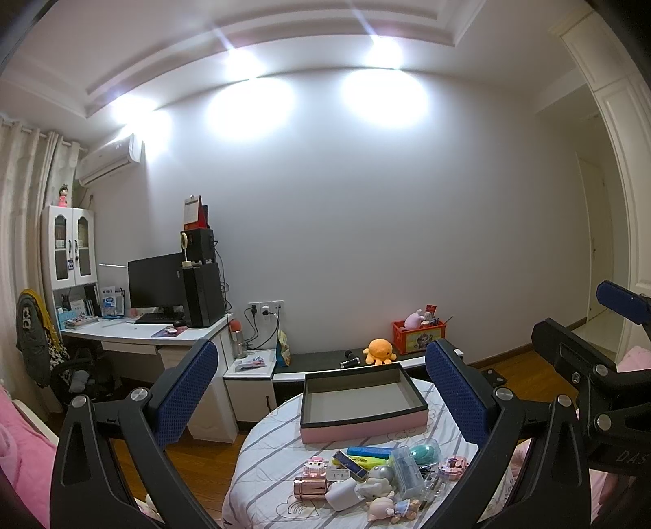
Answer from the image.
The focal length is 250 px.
The camera sees the spot at (x=417, y=71) at a depth of 1.5 metres.
Measured from the camera, the spot at (x=201, y=465) is 1.0 metres away.
The distance from the camera to the spot at (x=285, y=301) is 1.7 metres.
